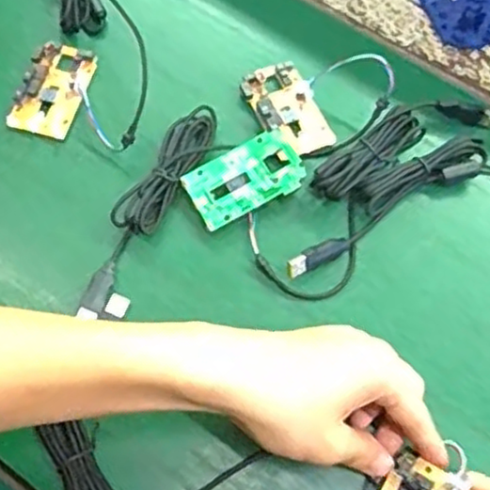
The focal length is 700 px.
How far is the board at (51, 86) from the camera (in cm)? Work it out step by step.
Endpoints: (72, 46), (33, 134)
Real size ~ 7.2 cm
Apparent size = sqrt((72 - 33)**2 + (134 - 46)**2) = 96 px
Depth = focal length * real size / apparent size = 700 * 7.2 / 96 = 52.5 cm
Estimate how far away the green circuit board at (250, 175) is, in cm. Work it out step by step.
Endpoints: (194, 207), (296, 153)
Real size ~ 8.0 cm
Apparent size = sqrt((296 - 194)**2 + (207 - 153)**2) = 115 px
Depth = focal length * real size / apparent size = 700 * 8.0 / 115 = 48.7 cm
